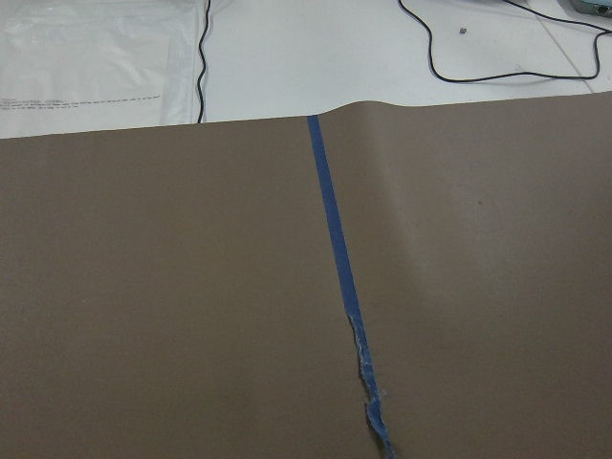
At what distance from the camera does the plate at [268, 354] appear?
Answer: plate not visible
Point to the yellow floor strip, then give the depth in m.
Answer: not found
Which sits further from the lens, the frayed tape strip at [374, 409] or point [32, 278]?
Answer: point [32, 278]
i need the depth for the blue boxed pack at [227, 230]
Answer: not in frame
